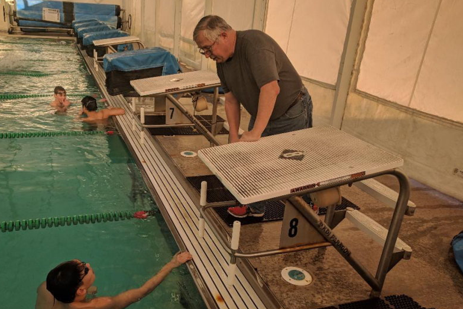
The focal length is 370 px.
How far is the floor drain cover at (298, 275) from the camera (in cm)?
264.3
